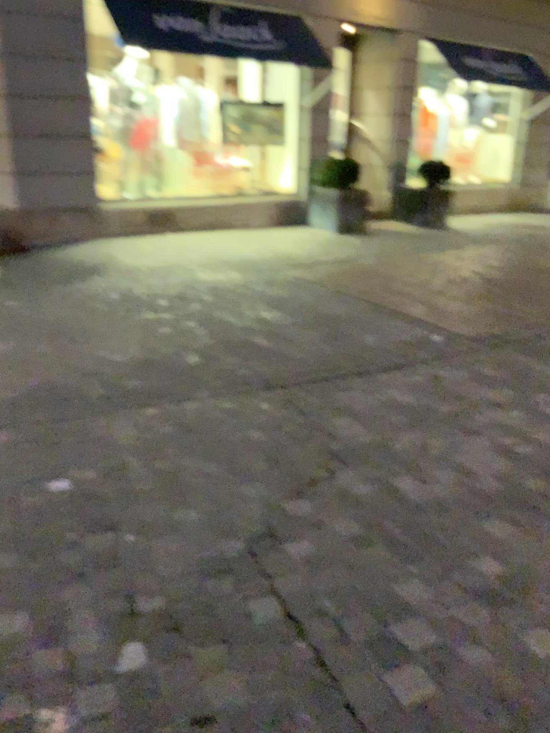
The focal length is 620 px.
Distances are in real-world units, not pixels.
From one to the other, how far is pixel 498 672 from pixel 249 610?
26.9 inches

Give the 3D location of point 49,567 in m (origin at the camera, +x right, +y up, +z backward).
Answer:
(-0.70, -0.65, -1.94)

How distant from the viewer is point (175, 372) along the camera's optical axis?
355 centimetres

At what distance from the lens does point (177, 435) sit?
282 centimetres

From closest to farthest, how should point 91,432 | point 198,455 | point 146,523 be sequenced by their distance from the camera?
point 146,523 < point 198,455 < point 91,432

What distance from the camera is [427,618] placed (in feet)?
5.80

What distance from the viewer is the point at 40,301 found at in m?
4.78

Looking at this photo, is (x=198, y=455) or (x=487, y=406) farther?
(x=487, y=406)

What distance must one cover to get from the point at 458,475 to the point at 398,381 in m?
1.07

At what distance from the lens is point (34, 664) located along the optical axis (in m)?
1.59

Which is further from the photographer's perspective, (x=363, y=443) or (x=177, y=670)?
(x=363, y=443)

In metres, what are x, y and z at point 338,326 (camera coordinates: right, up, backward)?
(0.47, 0.23, -4.51)

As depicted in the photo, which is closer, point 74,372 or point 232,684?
point 232,684

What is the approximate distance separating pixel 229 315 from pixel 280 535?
8.92 ft

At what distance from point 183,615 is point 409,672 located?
633 millimetres

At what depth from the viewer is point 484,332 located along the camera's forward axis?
14.8 ft

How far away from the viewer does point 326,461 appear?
2646 millimetres

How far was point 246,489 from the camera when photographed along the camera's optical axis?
2.40 metres

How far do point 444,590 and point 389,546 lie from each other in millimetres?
247

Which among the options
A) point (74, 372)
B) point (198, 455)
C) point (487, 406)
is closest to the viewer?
point (198, 455)

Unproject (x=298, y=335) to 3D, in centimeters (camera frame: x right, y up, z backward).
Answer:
(17, 16, -429)

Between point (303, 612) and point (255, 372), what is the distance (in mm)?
1948

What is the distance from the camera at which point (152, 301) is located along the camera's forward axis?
491 cm
